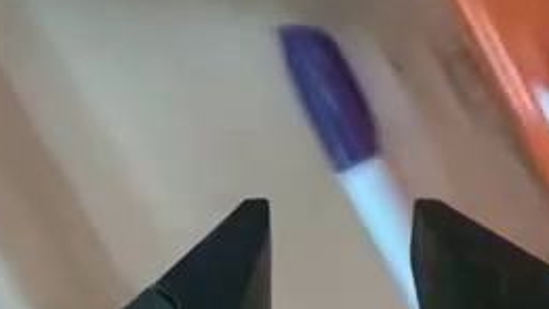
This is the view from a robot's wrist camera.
1. Is the surface at <144, 30> in excess of 40 cm from the lens? Yes or no?
No
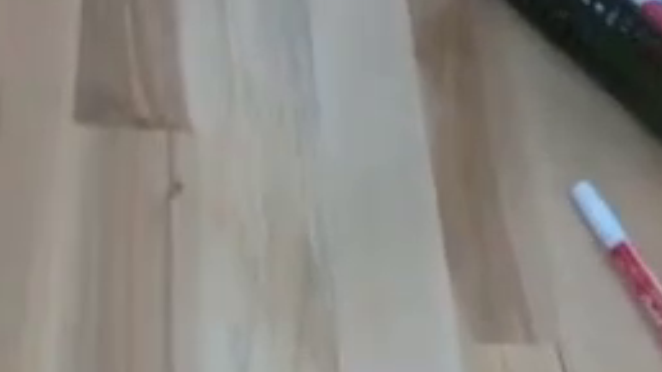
2. Is the surface at <429, 201> in excess of 70 cm from the lens? Yes or no?
No
